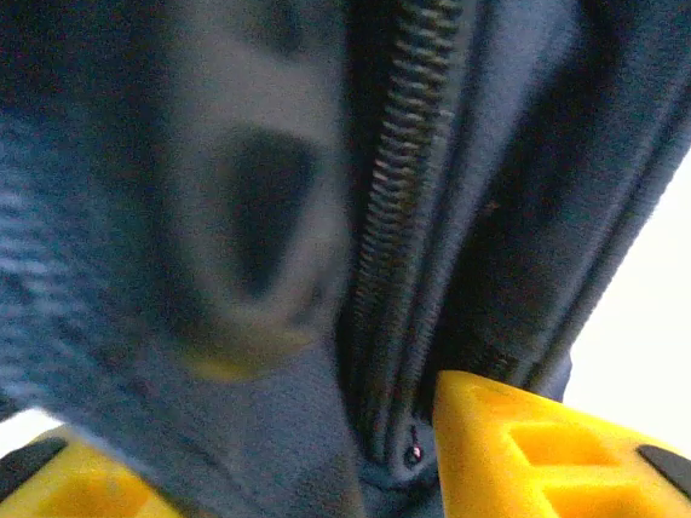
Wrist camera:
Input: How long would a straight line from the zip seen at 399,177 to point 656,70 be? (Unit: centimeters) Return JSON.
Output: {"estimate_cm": 3.9}
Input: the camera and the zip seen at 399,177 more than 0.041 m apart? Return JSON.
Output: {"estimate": true}
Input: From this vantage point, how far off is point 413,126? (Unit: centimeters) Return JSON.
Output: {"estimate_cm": 6.4}
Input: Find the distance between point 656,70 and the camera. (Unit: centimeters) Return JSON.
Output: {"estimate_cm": 6.5}
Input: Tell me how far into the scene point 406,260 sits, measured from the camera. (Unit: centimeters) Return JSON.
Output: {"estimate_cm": 7.7}
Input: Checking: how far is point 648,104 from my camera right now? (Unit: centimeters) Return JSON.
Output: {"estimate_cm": 6.7}
